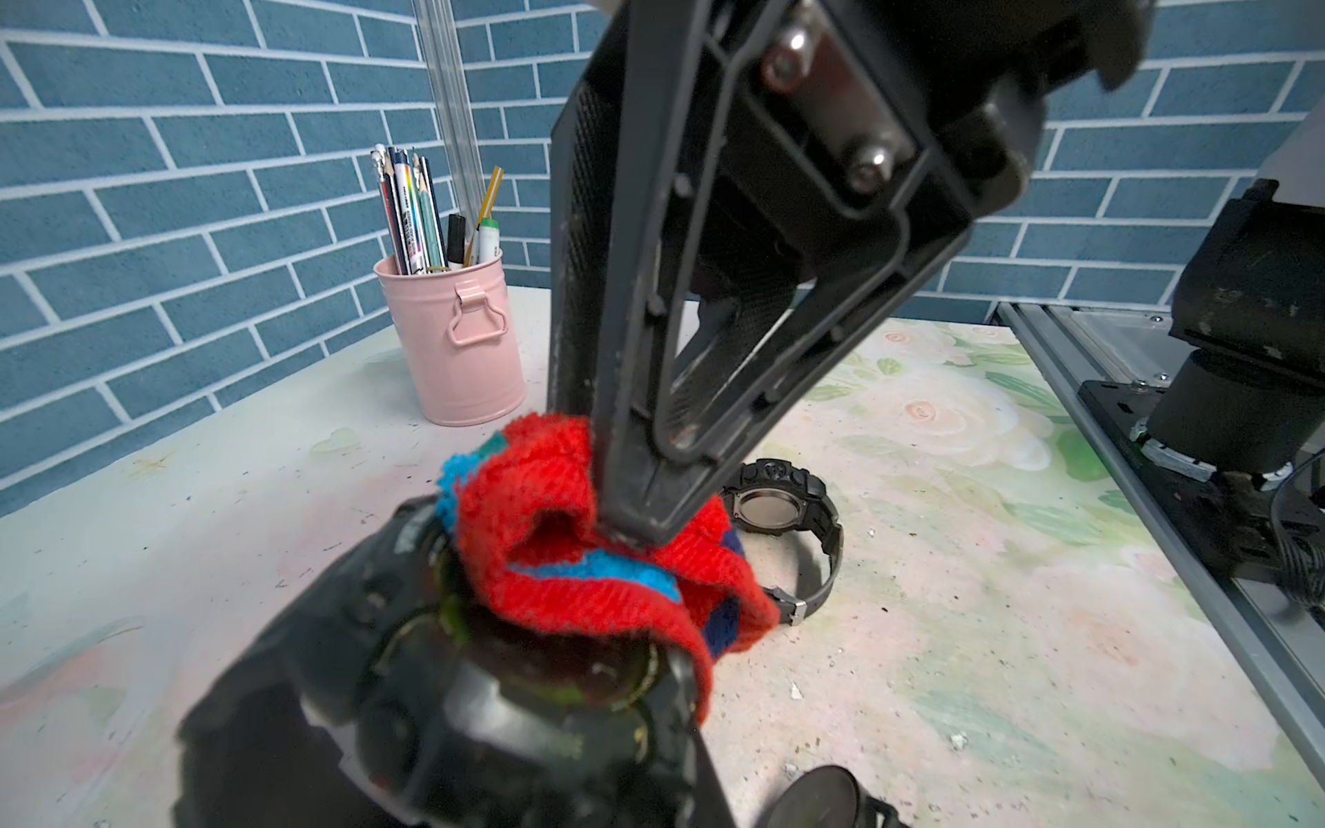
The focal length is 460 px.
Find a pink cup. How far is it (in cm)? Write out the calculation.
Location: (448, 308)
Edge pixels: (439, 272), (471, 424)
Span in the image = √((471 − 439)² + (424 − 272)²) = 155 px
True span ≈ 10.9 cm
Depth = focal length × true span ÷ span in the image = 460 × 10.9 ÷ 155 = 32.3 cm
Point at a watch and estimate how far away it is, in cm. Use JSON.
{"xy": [775, 498], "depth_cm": 24.8}
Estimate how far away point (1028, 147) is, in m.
0.068
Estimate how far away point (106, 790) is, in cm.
17.9
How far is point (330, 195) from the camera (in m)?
0.520
